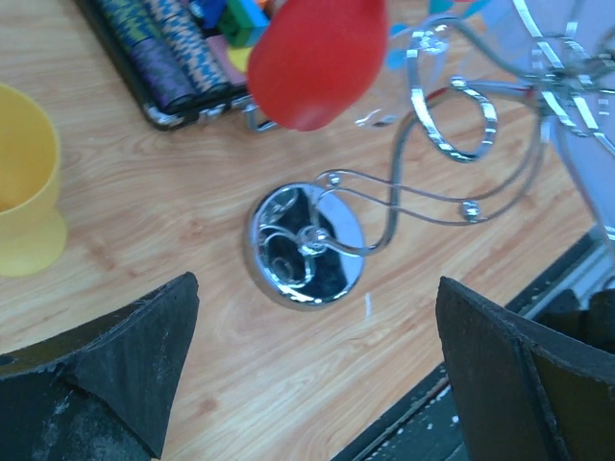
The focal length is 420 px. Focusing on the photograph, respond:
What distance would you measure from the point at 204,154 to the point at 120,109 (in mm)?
93

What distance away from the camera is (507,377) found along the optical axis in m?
0.092

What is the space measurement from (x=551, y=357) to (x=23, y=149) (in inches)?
12.34

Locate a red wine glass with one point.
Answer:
(316, 58)

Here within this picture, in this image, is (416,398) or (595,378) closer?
(595,378)

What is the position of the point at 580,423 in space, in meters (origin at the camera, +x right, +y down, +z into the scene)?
(0.045, 0.032, 0.066)

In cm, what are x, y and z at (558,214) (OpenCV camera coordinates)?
(44.6, -2.8, 72.0)

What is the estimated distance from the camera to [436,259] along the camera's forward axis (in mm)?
561

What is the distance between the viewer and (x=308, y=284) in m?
0.446

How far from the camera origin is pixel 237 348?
16.21 inches

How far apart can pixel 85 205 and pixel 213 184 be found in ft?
0.411

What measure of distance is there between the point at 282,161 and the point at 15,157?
275 mm

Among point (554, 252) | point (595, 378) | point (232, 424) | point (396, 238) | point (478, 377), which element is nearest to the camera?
point (595, 378)

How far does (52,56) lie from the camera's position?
0.416 m

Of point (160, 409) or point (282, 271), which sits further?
point (282, 271)

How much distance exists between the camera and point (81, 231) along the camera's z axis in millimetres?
382

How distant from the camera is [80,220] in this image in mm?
384

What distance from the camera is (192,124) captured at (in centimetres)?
46.2
